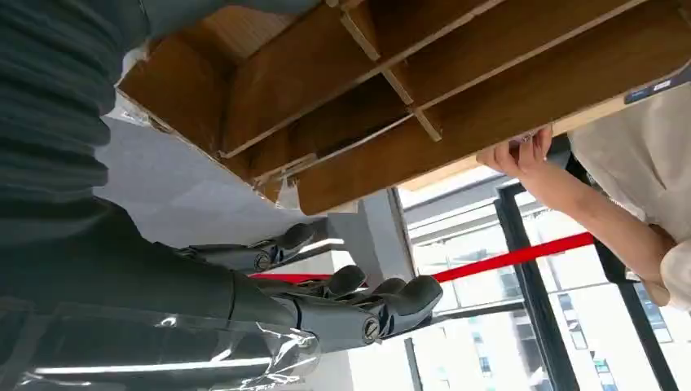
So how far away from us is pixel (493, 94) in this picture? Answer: 6.6 inches
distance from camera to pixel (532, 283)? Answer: 111.9 inches
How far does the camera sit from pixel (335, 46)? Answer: 6.3 inches
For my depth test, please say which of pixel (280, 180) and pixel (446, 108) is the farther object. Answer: pixel (280, 180)
